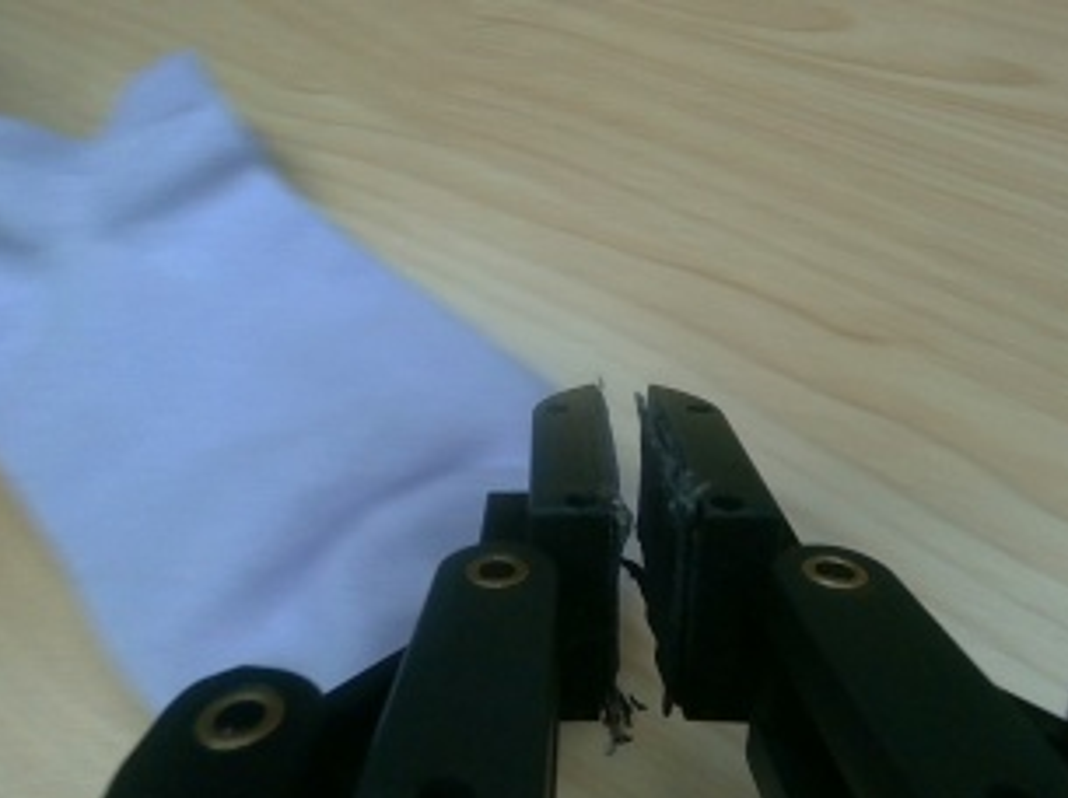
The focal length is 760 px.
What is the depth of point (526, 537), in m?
0.077
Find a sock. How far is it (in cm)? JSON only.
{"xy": [250, 421], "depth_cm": 15.4}
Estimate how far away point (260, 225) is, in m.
0.181
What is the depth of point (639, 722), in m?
0.118
